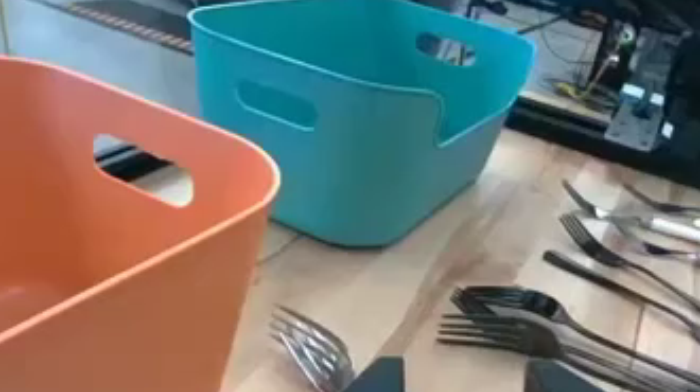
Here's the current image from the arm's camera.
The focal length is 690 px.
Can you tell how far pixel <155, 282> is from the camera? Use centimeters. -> ~20.2 cm
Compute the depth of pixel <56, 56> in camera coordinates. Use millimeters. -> ~3412 mm
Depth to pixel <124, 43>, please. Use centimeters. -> ~376.2 cm
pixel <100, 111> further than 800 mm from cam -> no
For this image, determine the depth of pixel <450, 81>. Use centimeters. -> ~64.4 cm
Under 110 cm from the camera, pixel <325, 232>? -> yes
